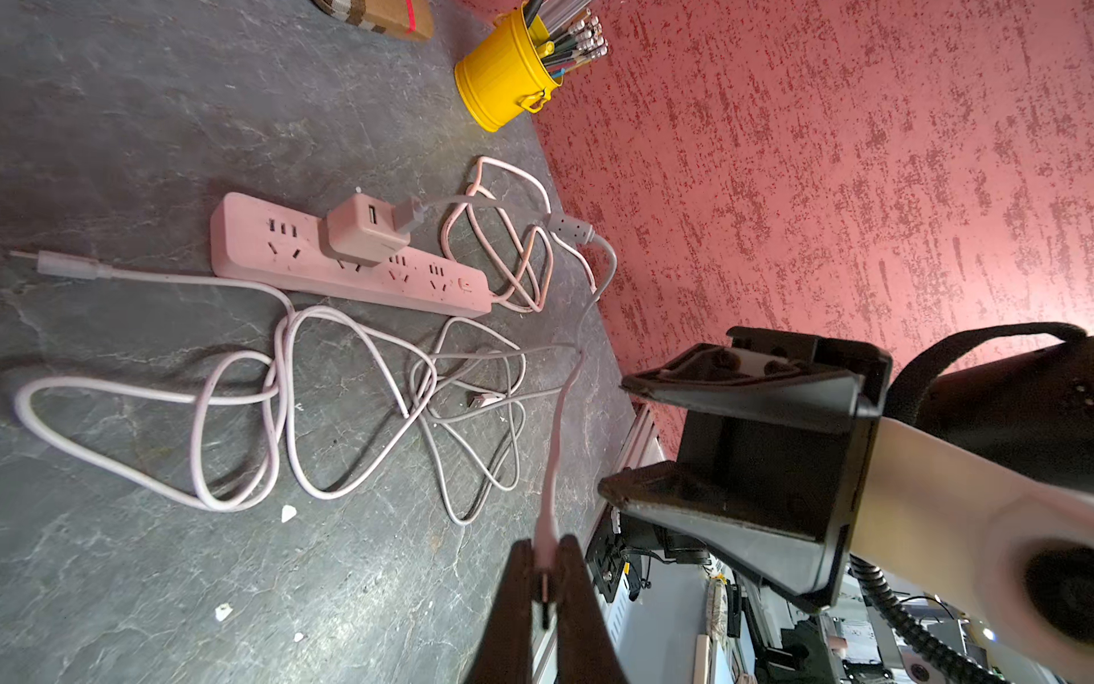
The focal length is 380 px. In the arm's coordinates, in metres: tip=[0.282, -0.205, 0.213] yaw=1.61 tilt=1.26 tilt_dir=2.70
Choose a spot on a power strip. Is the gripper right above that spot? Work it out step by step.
Power strip: pixel (264, 236)
Going straight down, the gripper lands at: (213, 572)
Error right in the picture ≈ -0.046 m, ignoring height (the point only appears right of the landing spot because of the viewpoint)
Error up in the picture ≈ 0.164 m
Picture right, in the arm's axes = (cos(yaw), sin(yaw)) = (cos(1.61), sin(1.61)) = (-0.039, 0.999)
Picture up, in the arm's axes = (-sin(yaw), cos(yaw)) = (-0.999, -0.039)
Move = error right × picture right + error up × picture up = -0.046 × (-0.039, 0.999) + 0.164 × (-0.999, -0.039) = (-0.162, -0.052) m
Target = tip + move = (0.282, -0.205) + (-0.162, -0.052) = (0.120, -0.257) m
Distance to move = √((-0.162)² + (-0.052)²) = 0.170 m
Lined up (within 0.02 m)? 0.170 ≥ 0.02, so no
